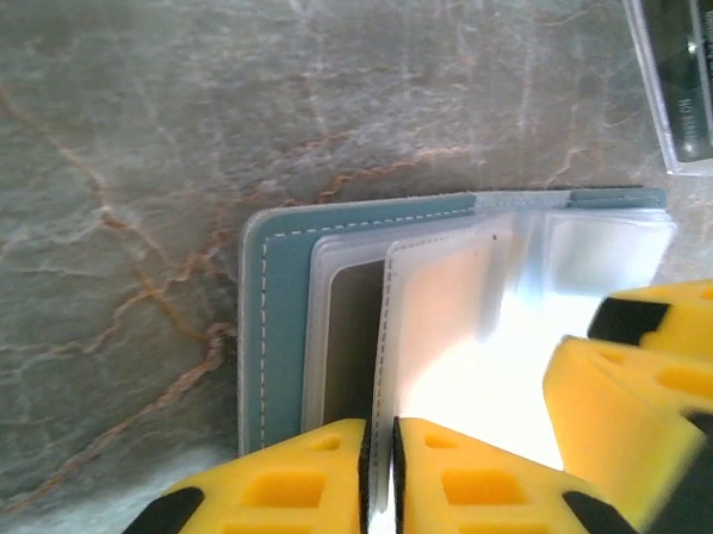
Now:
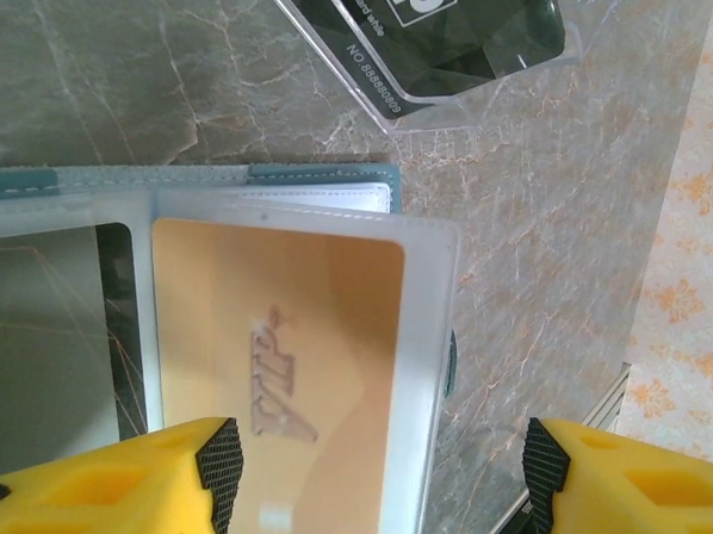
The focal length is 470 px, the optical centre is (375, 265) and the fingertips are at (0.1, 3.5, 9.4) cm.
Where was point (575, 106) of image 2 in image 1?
out of view
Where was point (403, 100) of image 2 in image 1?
[710, 147]
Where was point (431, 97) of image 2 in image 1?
out of view
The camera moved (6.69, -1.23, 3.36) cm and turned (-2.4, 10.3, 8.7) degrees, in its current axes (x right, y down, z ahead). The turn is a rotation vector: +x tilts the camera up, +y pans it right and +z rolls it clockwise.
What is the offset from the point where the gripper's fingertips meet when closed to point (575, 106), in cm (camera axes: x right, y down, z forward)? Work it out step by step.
Same point in image 1: out of view, so can't triangulate
Estimated depth ≈ 26.6 cm
Right of the camera = (x - centre x) * depth / focal length = (575 - 375) * 26.6 / 470 = 11.3 cm
Down from the camera = (y - centre y) * depth / focal length = (106 - 265) * 26.6 / 470 = -9.0 cm
From the fingertips = (right, down, depth) - fingertips = (11.3, -9.0, 26.6) - (0.1, 3.5, 9.4) = (11.2, -12.5, 17.2) cm
Between the fingers? no
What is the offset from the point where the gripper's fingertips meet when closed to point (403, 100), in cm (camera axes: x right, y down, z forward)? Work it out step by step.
Same point in image 1: (710, 147)
Lens distortion: small
With the camera's turn undone = (710, 147) rotated by (2.4, -10.3, -8.7) degrees = (579, 99)
Shift in x = 579 - 403 = 176 px
Pixels from centre = 579 - 375 = 204 px
Depth = (focal length * move right - pixels from centre * move ahead) / shift = (470 * 6.69 - 204 * 3.36) / 176 = (3144.3 - 685.44) / 176 = 2458.86 / 176 = 14.0 cm
Right of the camera = (x - centre x) * depth / focal length = (403 - 375) * 14.0 / 470 = 0.8 cm
Down from the camera = (y - centre y) * depth / focal length = (100 - 265) * 14.0 / 470 = -4.9 cm
From the fingertips = (right, down, depth) - fingertips = (0.8, -4.9, 14.0) - (0.1, 3.5, 9.4) = (0.7, -8.4, 4.6) cm
Between the fingers? no
